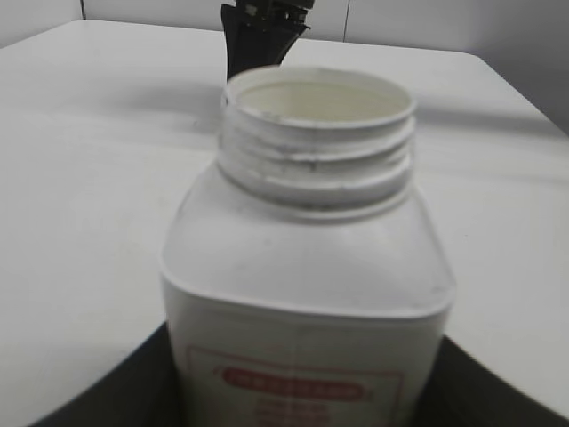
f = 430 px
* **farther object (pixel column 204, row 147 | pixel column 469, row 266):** pixel column 204, row 147
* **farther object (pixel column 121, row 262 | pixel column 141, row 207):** pixel column 141, row 207
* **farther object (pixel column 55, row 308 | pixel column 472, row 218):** pixel column 472, row 218
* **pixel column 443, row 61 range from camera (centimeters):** 61
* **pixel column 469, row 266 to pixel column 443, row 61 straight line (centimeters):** 44
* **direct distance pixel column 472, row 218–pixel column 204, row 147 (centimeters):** 21
